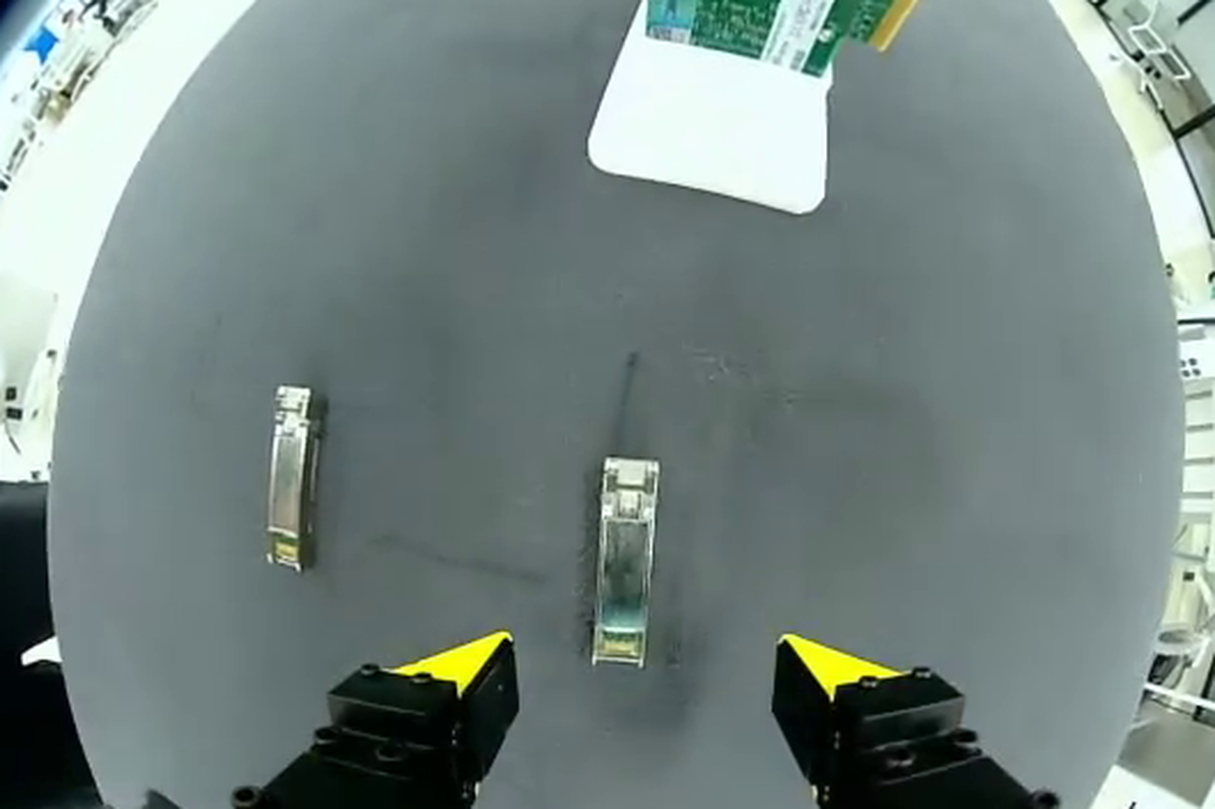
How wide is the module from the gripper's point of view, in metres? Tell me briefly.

Maybe 0.016 m.

